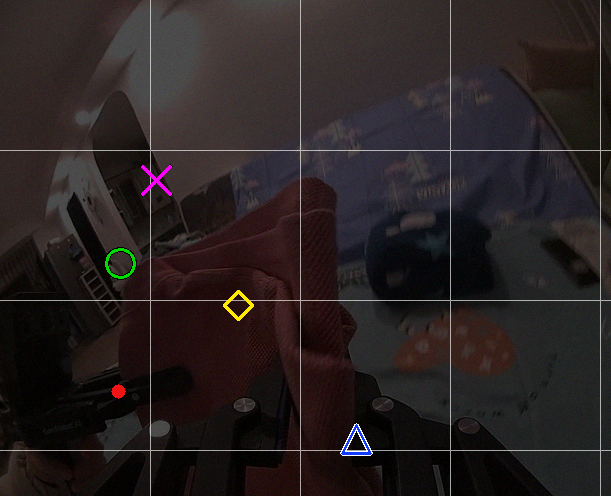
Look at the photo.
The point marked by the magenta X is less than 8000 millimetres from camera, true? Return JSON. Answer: {"result": true}
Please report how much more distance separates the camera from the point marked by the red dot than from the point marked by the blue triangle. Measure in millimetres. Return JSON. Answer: {"result_mm": 83}
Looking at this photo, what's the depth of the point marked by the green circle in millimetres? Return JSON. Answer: {"result_mm": 2803}
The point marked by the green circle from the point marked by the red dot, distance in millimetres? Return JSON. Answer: {"result_mm": 3350}
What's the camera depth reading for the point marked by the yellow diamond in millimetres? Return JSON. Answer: {"result_mm": 128}
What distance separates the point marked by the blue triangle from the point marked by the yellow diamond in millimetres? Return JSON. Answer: {"result_mm": 83}
